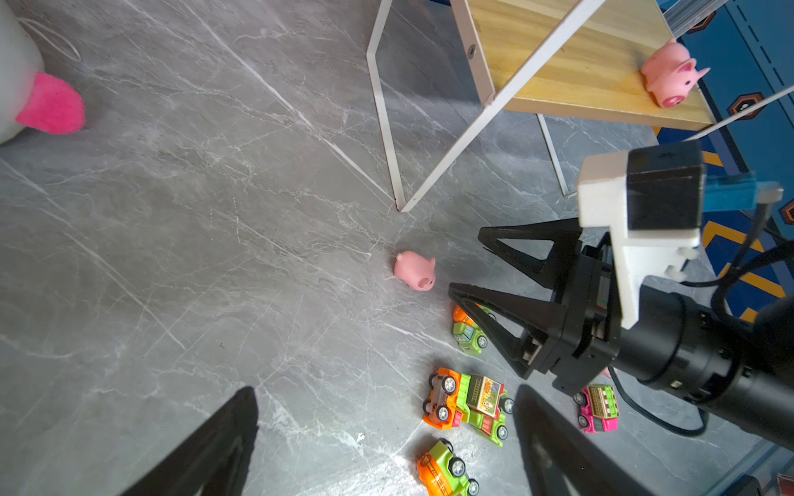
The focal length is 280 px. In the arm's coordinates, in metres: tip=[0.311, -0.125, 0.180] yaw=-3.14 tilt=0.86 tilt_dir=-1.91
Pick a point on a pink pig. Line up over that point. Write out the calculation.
Pink pig: at (668, 71)
Going straight down, the gripper lands at: (319, 367)
Offset right in the image ≈ 0.240 m
Offset up in the image ≈ 0.216 m
Image right, in the arm's axes = (cos(yaw), sin(yaw)) = (cos(-3.14), sin(-3.14)) = (-1.000, -0.002)
Image up, in the arm's axes = (-sin(yaw), cos(yaw)) = (0.002, -1.000)
Move = offset right · image right + offset up · image up = 0.240 · (-1.000, -0.002) + 0.216 · (0.002, -1.000) = (-0.240, -0.216) m
Target = tip + move = (0.311, -0.125) + (-0.240, -0.216) = (0.071, -0.341) m
Length of the move = √((-0.240)² + (-0.216)²) = 0.323 m
Lined up before moving (within 0.02 m)? 0.323 ≥ 0.02, so no
